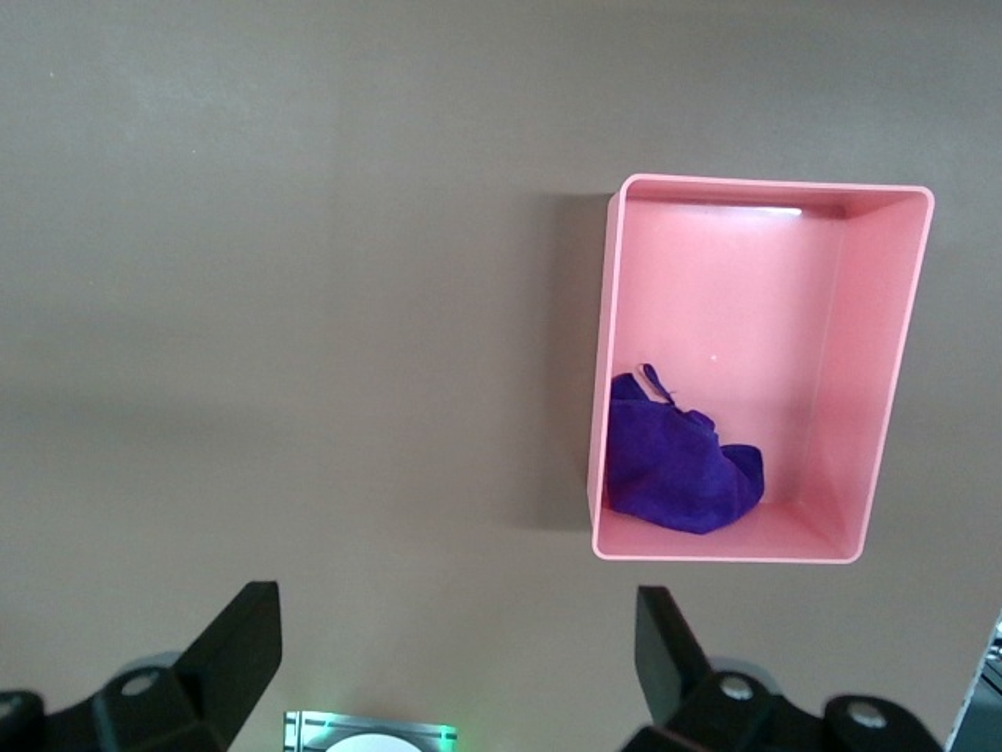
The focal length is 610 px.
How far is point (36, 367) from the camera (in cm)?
57.9
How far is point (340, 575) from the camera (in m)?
0.645
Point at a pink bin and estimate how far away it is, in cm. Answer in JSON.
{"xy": [753, 281], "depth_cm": 57.0}
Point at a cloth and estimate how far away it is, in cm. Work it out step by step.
Pixel: (681, 470)
Edges: (628, 515), (704, 416)
Apparent size = sqrt((704 - 628)^2 + (515 - 416)^2) = 125 px
Real size: about 12.0 cm
Depth = focal length * real size / apparent size = 610 * 12.0 / 125 = 58.6 cm
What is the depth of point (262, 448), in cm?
60.5
